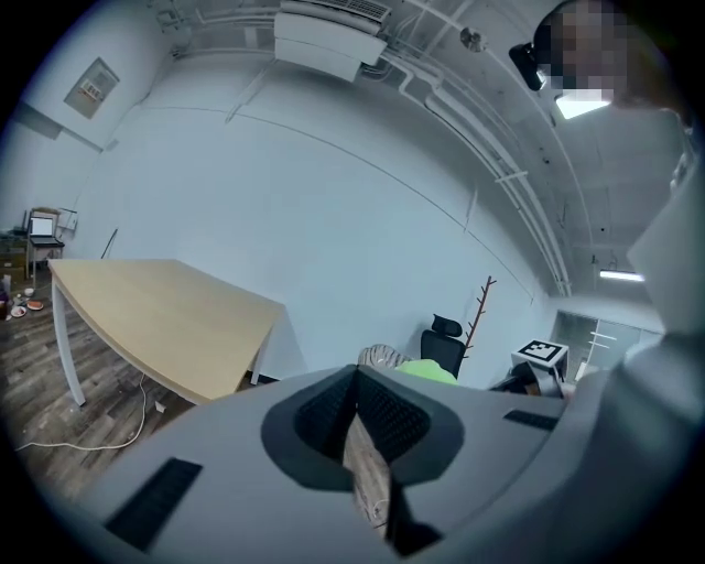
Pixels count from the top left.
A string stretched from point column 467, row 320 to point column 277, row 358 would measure 7 feet.
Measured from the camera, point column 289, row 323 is 4 feet away.
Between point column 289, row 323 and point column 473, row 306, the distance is 6 feet.
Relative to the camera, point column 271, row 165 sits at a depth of 3 feet.
